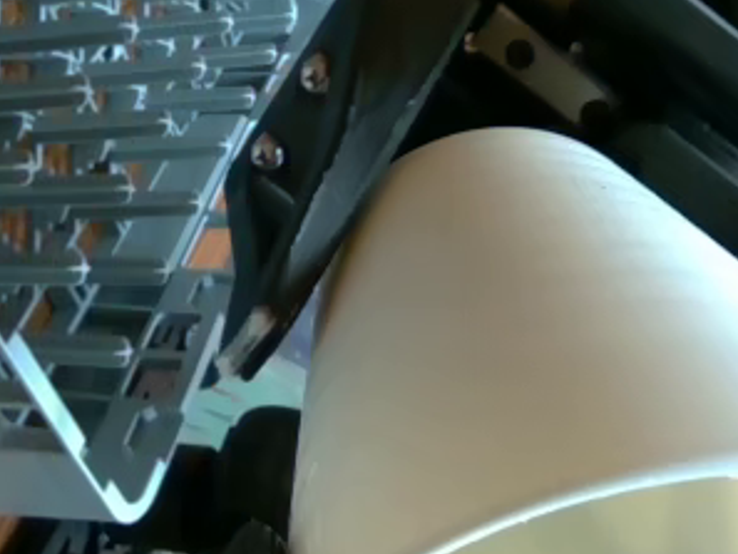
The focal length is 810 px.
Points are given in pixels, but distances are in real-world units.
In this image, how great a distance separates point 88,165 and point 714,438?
424 mm

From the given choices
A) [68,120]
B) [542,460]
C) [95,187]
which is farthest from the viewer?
[68,120]

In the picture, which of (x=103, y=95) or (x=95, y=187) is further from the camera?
(x=103, y=95)

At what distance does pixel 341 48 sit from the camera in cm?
13.8

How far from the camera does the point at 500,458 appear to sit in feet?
0.221

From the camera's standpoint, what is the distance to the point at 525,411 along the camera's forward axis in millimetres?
71

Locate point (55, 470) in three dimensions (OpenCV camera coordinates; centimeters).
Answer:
(-12.9, 8.0, 32.1)

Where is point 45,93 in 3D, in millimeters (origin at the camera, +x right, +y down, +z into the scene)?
(-134, -76, 322)

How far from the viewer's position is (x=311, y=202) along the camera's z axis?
0.122 meters

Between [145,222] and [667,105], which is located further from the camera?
[145,222]

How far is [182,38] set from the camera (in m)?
0.476

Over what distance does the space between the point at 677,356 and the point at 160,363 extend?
1.203 ft

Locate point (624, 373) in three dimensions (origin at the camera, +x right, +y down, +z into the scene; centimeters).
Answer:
(2.2, 0.8, 7.2)

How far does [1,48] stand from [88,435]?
7.51 inches

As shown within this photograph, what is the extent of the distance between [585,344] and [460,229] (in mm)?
28

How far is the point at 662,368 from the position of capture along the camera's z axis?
0.072m

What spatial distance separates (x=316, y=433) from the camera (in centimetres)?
8.9

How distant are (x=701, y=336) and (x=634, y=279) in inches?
0.40

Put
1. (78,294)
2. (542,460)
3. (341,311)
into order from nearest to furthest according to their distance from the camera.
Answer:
(542,460) → (341,311) → (78,294)

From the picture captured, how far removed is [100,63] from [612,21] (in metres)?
0.360

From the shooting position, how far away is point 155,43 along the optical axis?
1.566ft

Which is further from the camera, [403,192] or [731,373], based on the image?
[403,192]

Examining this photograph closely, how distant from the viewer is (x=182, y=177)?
47.0cm
